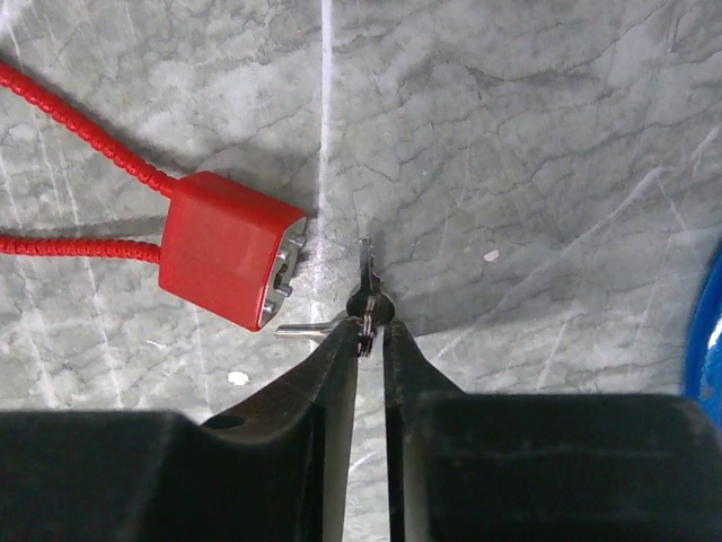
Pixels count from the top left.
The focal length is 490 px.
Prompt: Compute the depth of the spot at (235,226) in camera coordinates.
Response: ~4.8in

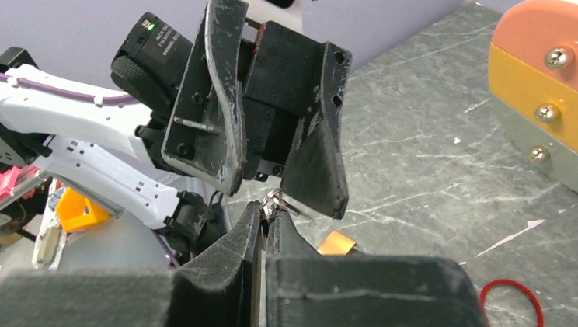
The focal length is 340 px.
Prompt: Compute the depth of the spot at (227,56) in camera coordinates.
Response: ~7.0in

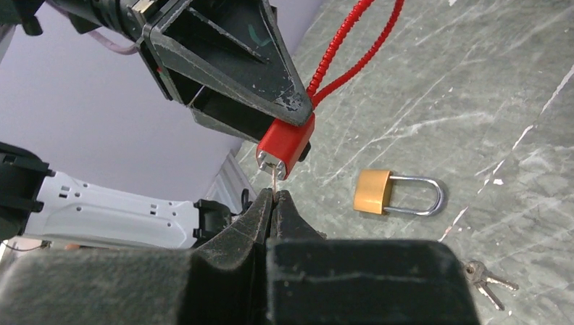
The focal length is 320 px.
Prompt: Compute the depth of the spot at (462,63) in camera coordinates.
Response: ~14.9in

